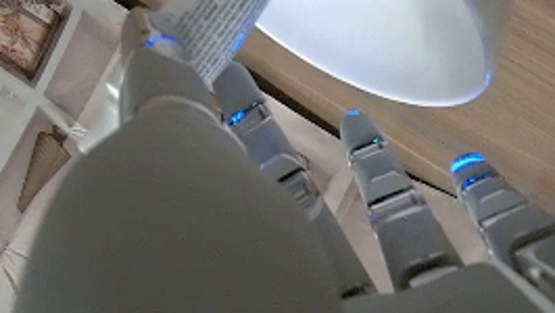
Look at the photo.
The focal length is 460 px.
**Question:** Where along the depth axis is the point at (34, 40), counting from the camera? Reply in plain English.
**Answer:** The picture puts the point at (34, 40) at a depth of 729 mm.

**Question:** What depth does the camera see the point at (355, 218) at? Reply in plain English.
**Answer:** Looking through the camera, the point at (355, 218) is about 685 mm away.

**Question:** Let me know the depth of the point at (347, 78). Reply in plain English.
**Answer:** Seen from the camera, the point at (347, 78) lies at a depth of 237 mm.

